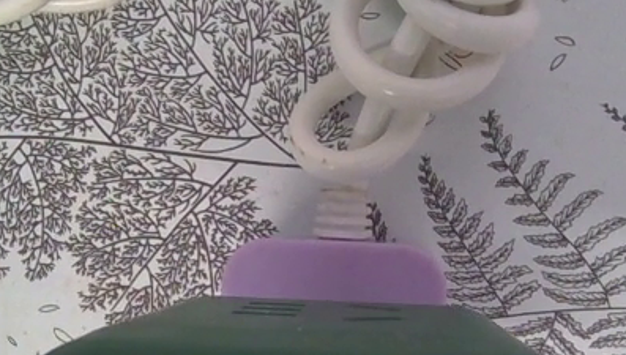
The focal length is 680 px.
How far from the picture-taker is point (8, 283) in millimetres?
185

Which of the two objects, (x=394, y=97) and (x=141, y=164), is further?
(x=141, y=164)

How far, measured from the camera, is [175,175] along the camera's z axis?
0.182 meters

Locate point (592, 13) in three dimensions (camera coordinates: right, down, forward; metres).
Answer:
(0.069, -0.041, 0.173)

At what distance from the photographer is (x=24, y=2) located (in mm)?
169

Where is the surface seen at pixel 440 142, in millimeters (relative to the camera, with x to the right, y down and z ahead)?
(32, -9, 175)

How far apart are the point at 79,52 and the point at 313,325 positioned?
0.446 feet

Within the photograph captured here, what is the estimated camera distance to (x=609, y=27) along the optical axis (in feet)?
0.566

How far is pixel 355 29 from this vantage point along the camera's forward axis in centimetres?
16.6

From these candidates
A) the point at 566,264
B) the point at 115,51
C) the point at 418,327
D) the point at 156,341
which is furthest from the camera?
the point at 115,51

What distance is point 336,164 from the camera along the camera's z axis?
158mm

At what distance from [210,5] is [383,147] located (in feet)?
0.215

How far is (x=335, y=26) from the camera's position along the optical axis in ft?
0.547

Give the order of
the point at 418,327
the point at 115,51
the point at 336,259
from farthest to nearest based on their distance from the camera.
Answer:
the point at 115,51
the point at 336,259
the point at 418,327

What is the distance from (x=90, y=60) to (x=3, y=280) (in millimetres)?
66

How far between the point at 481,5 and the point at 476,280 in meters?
0.066

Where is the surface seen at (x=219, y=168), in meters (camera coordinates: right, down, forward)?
(-0.025, -0.002, 0.181)

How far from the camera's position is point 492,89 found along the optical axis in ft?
0.573

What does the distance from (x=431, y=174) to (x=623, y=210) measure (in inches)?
1.87

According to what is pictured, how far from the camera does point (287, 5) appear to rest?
0.601 feet

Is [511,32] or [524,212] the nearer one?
[511,32]

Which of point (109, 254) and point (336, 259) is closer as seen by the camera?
point (336, 259)
